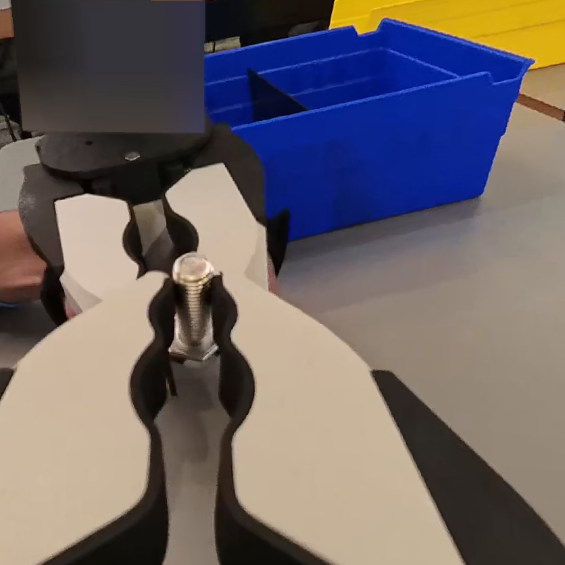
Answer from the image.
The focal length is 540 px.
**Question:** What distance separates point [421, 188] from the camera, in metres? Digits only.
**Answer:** 0.449

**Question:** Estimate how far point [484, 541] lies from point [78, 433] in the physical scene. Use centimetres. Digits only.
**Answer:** 5.6

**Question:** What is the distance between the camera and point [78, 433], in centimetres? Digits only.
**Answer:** 7.6

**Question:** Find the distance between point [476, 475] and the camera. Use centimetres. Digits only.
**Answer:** 7.9

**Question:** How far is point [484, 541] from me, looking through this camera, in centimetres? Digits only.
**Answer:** 7.0

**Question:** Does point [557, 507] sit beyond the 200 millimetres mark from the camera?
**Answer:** yes

